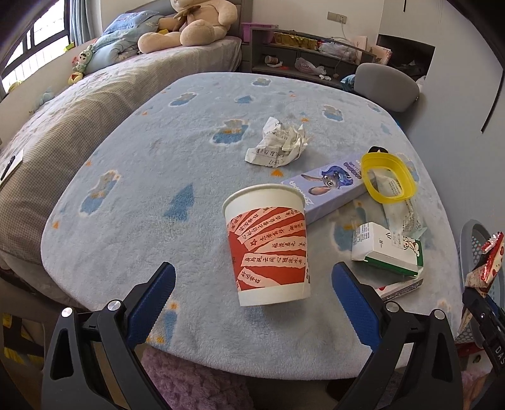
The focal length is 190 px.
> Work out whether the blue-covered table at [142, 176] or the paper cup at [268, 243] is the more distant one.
The blue-covered table
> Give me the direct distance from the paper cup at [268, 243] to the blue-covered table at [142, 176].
Around 21.0 centimeters
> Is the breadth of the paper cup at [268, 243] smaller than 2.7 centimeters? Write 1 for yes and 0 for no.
0
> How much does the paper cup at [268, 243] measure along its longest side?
Around 8.1 centimeters
